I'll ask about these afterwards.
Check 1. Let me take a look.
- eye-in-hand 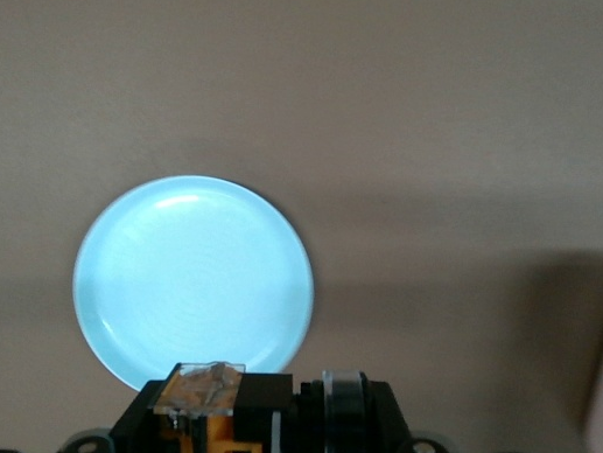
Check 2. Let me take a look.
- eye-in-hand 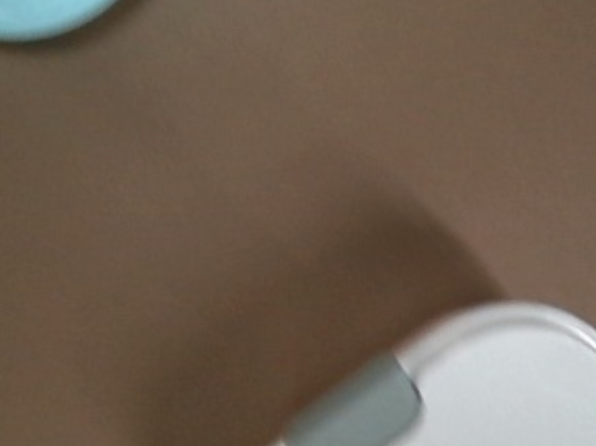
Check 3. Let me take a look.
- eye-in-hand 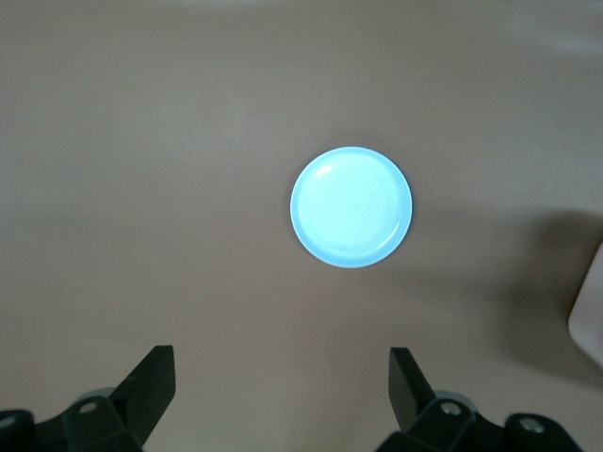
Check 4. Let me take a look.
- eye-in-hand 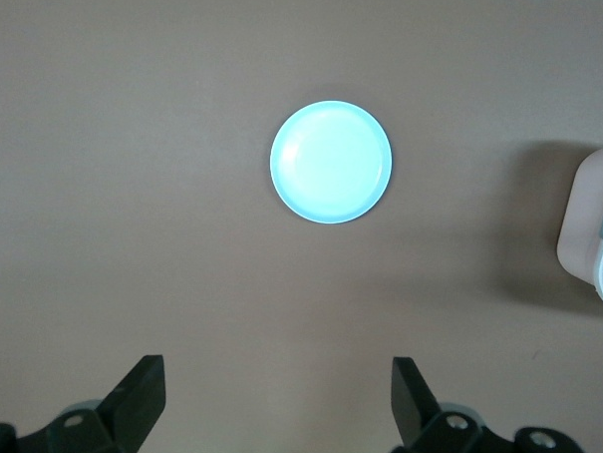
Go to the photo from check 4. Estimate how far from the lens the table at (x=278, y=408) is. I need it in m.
~0.67 m
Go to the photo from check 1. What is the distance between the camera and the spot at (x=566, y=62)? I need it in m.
~0.38 m
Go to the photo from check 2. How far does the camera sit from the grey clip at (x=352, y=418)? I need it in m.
~0.36 m
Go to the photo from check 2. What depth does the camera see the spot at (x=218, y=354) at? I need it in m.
~0.53 m
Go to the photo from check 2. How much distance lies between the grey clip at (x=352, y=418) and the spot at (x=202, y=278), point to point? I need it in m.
~0.19 m
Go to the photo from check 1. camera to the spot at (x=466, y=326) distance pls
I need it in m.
~0.40 m
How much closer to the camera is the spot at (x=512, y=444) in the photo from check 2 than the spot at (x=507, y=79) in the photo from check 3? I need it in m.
0.16 m
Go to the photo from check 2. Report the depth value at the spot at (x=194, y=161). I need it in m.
~0.52 m
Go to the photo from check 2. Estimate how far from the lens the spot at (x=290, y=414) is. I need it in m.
~0.53 m
